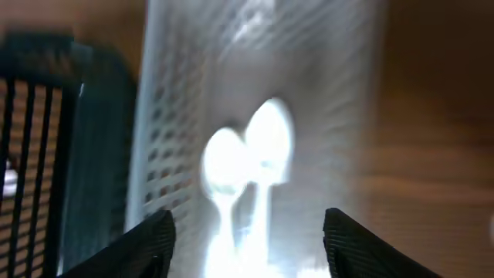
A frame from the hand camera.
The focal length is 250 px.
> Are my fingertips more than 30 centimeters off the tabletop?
no
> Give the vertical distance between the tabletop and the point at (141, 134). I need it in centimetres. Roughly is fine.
around 8 centimeters
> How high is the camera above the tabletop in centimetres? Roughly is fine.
around 22 centimeters
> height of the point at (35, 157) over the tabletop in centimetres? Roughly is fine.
around 4 centimeters
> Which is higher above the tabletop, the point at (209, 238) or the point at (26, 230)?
the point at (26, 230)
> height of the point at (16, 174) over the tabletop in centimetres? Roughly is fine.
around 5 centimeters
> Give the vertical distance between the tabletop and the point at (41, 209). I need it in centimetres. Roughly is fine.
around 3 centimeters
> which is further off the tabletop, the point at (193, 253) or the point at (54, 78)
the point at (54, 78)
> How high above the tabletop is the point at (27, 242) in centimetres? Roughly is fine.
around 4 centimeters
